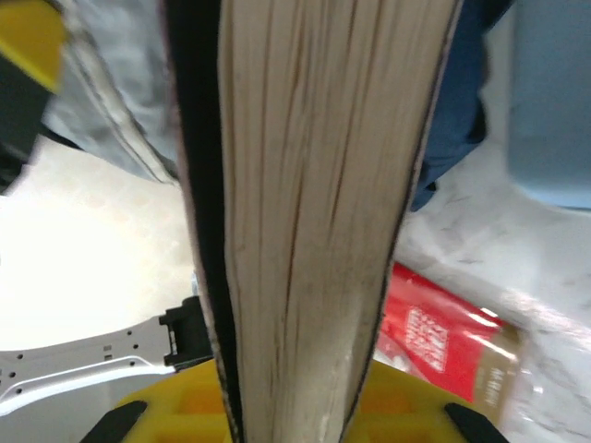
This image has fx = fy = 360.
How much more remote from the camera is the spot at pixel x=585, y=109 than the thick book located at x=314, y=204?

8.2 cm.

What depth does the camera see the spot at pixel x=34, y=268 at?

62.5 cm.

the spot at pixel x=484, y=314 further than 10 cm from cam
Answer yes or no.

Yes.

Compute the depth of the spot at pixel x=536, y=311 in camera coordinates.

19.2 cm.

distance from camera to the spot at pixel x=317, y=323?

5.8 cm.

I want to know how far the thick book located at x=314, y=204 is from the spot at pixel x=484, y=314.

20.6 cm.

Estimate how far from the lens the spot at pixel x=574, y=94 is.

13.8 cm.

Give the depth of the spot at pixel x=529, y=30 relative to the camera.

15.4 cm.

